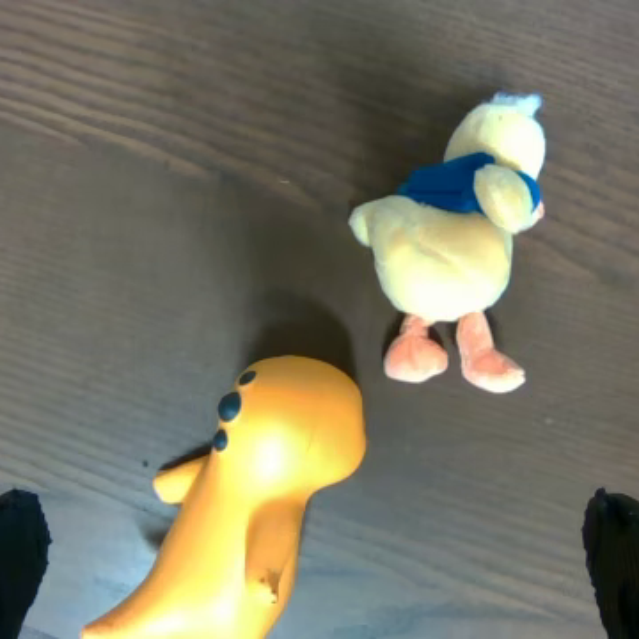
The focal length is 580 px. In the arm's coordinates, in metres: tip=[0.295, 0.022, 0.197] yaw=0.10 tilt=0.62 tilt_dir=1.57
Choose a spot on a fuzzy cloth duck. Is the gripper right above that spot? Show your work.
Fuzzy cloth duck: pixel (437, 229)
Where the gripper would land: (281, 457)
Gap right in the picture: about 0.066 m
Gap up in the picture: about 0.099 m
Picture right, in the arm's axes = (cos(yaw), sin(yaw)) = (cos(0.10), sin(0.10)) = (0.995, 0.100)
Picture up, in the arm's axes = (-sin(yaw), cos(yaw)) = (-0.100, 0.995)
Move = gap right * picture right + gap up * picture up = 0.066 * (0.995, 0.100) + 0.099 * (-0.100, 0.995) = (0.056, 0.105) m
Goal = tip + move = (0.295, 0.022) + (0.056, 0.105) = (0.351, 0.127) m
Length of the move = sqrt(0.056^2 + 0.105^2) = 0.119 m
Lined up (within 0.02 m)? 0.119 >= 0.02, so no
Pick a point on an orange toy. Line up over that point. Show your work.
Orange toy: pixel (212, 593)
Where the gripper would land: (281, 457)
Gap right in the picture: about -0.026 m
Gap up in the picture: about -0.051 m
Picture right, in the arm's axes = (cos(yaw), sin(yaw)) = (cos(0.10), sin(0.10)) = (0.995, 0.100)
Picture up, in the arm's axes = (-sin(yaw), cos(yaw)) = (-0.100, 0.995)
Move = gap right * picture right + gap up * picture up = -0.026 * (0.995, 0.100) + (-0.051) * (-0.100, 0.995) = (-0.021, -0.053) m
Goal = tip + move = (0.295, 0.022) + (-0.021, -0.053) = (0.274, -0.031) m
Length of the move = sqrt((-0.021)^2 + (-0.053)^2) = 0.057 m
Lined up to begin with (within 0.02 m)? 0.057 >= 0.02, so no
